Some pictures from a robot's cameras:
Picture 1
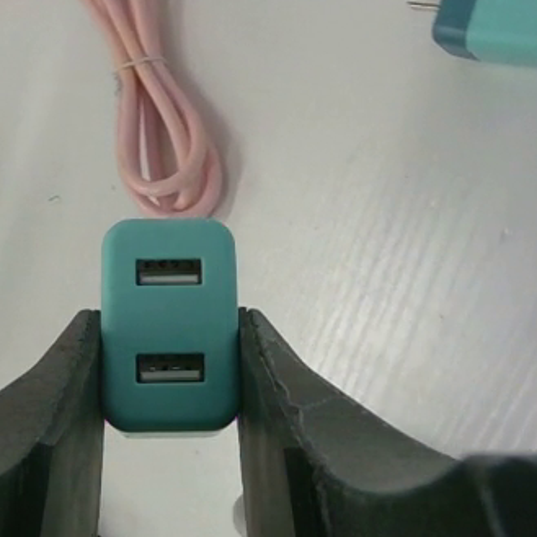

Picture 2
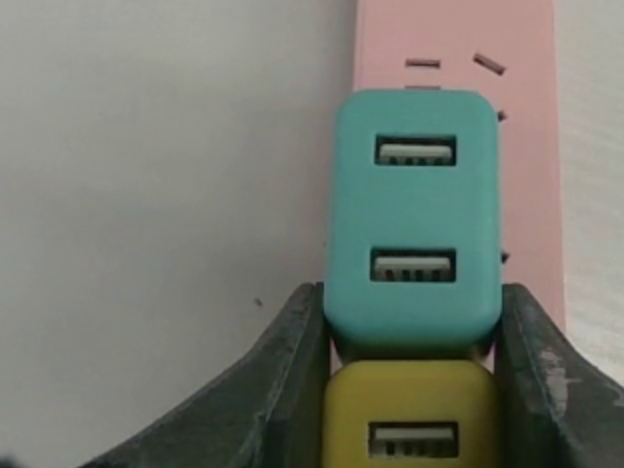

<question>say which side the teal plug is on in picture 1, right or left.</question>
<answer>left</answer>
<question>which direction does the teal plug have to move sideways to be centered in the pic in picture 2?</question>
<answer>left</answer>
